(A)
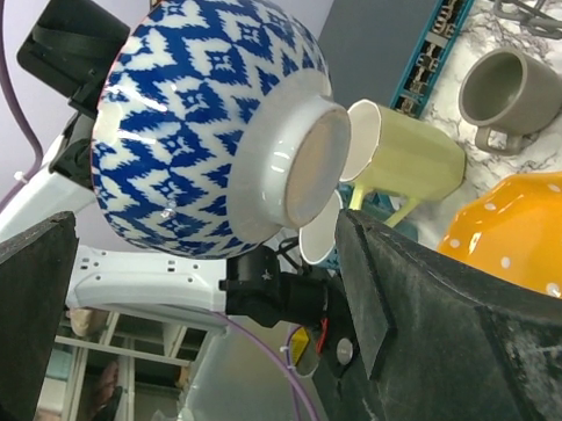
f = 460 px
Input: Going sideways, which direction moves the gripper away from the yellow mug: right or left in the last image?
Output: left
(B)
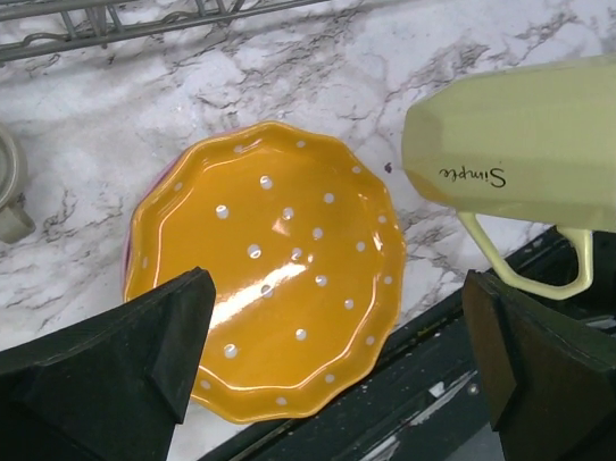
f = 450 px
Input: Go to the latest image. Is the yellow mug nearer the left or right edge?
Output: right
